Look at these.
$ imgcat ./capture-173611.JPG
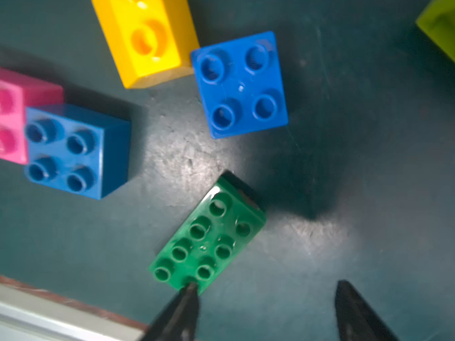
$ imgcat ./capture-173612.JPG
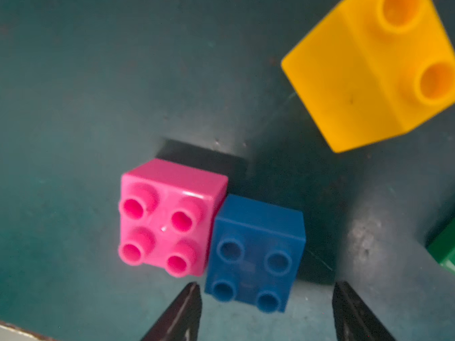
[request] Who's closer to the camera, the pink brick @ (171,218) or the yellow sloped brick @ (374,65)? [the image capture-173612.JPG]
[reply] The yellow sloped brick.
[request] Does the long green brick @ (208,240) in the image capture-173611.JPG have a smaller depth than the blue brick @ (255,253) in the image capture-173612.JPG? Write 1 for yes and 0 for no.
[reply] 0
